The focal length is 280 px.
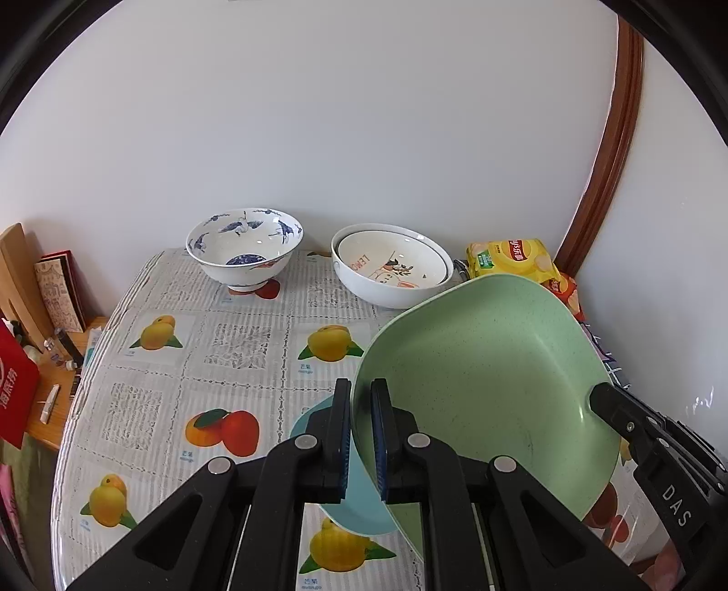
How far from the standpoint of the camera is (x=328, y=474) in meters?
0.069

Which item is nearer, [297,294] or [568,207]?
[297,294]

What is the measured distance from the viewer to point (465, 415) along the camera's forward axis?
13.0 cm

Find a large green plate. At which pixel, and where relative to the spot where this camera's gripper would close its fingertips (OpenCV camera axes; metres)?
[482,378], offset (0.067, -0.001, 0.010)

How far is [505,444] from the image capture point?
0.405ft

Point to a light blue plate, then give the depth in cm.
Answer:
(360,496), 21.9 cm

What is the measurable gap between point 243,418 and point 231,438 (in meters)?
0.028

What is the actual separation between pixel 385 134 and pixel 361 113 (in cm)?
5.7

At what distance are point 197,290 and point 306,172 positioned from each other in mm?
269

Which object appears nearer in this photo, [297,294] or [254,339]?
[254,339]

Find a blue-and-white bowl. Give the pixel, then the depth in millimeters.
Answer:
(245, 255), 443 millimeters

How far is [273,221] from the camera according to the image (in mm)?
444

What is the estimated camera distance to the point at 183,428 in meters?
0.239

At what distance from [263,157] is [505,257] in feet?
1.540

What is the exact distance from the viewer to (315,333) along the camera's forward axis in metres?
0.364

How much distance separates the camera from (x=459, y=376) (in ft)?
0.458

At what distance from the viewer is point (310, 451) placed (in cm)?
7.3

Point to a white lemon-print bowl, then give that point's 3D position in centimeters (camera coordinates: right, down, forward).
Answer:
[391,266], at (5.8, -8.9, 49.5)

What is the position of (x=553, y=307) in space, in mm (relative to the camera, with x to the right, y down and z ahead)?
(115, -5, 138)

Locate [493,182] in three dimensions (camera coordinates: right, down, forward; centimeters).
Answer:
(27.3, -27.3, 47.8)

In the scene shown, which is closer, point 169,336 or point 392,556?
point 392,556
